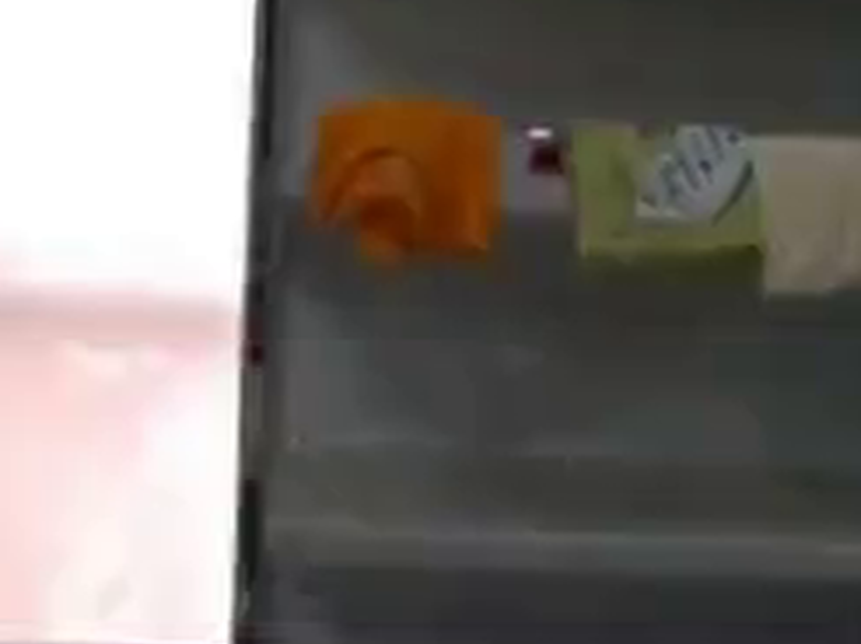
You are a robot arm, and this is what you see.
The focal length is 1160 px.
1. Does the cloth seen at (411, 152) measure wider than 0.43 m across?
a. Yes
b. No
b
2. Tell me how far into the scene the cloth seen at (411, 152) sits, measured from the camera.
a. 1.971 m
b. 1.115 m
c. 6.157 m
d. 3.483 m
b
